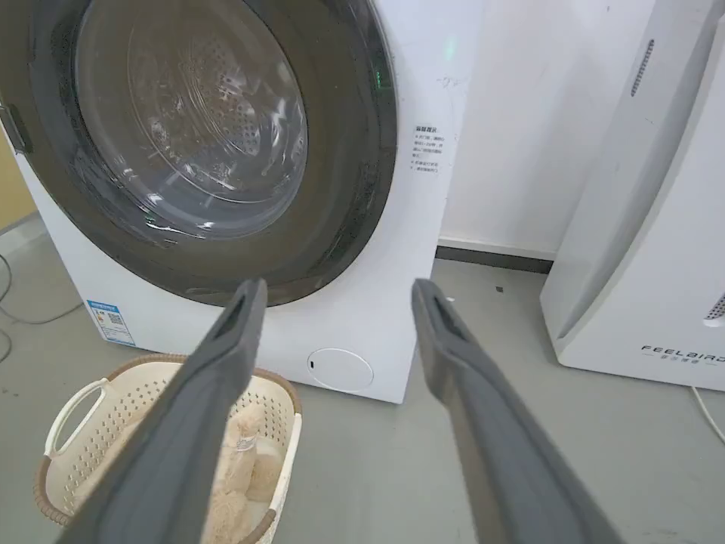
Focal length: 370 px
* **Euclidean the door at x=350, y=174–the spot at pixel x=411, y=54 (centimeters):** 12.2
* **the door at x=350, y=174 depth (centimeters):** 38.6
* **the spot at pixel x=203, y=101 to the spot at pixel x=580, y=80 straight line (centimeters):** 73.9
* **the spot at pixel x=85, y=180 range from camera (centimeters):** 46.9
